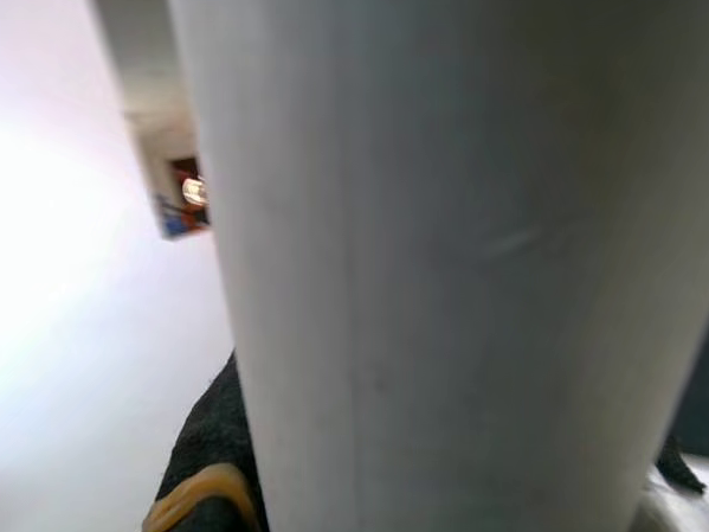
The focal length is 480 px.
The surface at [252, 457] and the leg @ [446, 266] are 41 millimeters apart.
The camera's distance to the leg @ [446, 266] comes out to 47 millimeters.
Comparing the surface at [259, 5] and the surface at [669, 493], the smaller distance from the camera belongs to the surface at [259, 5].
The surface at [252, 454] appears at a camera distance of 67 millimeters.
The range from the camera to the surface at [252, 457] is 67 millimeters.
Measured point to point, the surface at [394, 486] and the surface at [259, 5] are 55 millimeters apart.
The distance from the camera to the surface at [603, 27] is 39 millimeters.
